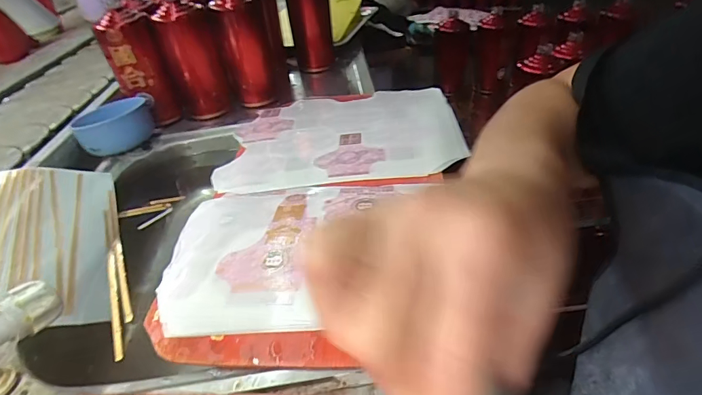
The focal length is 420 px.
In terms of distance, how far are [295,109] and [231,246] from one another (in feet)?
0.96

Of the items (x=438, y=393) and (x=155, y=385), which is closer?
(x=438, y=393)

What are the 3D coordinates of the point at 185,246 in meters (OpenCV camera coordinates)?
(-0.171, 0.051, 0.437)

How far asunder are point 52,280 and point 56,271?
0.01 m

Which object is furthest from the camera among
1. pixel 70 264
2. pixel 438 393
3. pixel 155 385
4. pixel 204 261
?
pixel 70 264

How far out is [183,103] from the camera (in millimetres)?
668

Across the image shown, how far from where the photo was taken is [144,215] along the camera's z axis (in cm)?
54.1

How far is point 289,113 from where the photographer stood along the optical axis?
2.098 ft

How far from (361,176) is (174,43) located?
0.34m

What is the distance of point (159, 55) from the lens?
0.60m

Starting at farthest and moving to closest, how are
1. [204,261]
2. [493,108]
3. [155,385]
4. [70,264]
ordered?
[493,108] > [70,264] > [204,261] > [155,385]

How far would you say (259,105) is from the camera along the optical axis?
0.71m

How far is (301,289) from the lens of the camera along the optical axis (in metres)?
0.36

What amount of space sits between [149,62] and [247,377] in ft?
1.58

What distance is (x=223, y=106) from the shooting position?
2.292ft

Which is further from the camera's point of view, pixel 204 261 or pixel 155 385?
pixel 204 261

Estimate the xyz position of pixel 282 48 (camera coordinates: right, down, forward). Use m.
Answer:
(-0.134, -0.289, 0.823)

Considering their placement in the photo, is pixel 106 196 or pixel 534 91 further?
pixel 106 196

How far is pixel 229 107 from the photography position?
2.310 feet

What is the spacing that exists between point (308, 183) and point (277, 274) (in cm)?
14.6

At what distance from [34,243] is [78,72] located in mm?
457

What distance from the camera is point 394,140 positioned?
55.9 centimetres

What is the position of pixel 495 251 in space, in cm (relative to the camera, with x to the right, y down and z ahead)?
(4.5, 1.7, 13.1)
